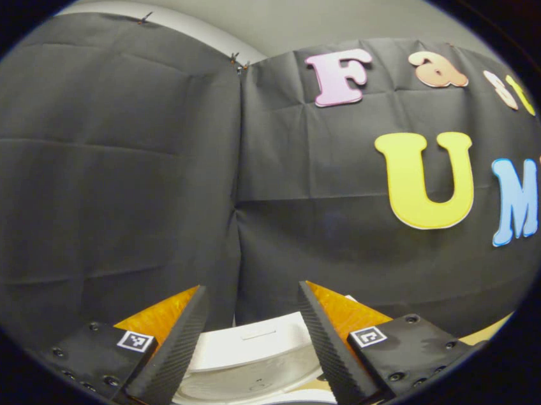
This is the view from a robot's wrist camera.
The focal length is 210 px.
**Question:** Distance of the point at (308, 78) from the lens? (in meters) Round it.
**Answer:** 0.68 meters

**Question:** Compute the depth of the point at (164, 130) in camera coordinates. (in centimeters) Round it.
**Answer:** 54 centimeters

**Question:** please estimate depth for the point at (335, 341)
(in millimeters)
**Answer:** 72 millimeters

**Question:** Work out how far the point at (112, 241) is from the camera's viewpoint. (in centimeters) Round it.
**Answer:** 40 centimeters

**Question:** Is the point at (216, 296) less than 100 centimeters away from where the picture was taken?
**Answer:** yes

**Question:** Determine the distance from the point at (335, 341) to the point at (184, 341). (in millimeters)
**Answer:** 78 millimeters

